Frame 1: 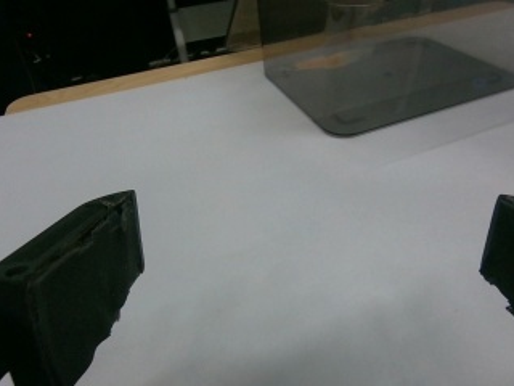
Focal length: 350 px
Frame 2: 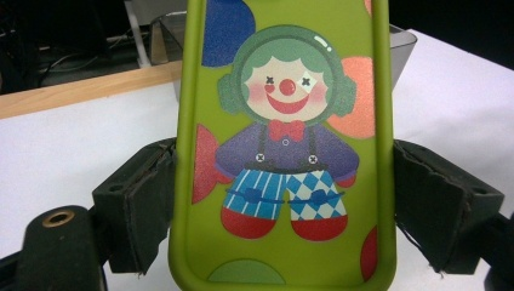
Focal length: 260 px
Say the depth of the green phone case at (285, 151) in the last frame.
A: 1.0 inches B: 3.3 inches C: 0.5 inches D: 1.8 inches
B
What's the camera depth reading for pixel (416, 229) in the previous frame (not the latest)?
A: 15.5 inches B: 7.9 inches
B
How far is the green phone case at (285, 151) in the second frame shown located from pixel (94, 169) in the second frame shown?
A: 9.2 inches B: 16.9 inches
A
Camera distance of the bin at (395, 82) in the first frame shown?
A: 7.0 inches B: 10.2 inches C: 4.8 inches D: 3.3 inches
B
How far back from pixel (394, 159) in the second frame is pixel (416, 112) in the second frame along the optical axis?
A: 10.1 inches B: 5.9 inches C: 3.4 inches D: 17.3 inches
A
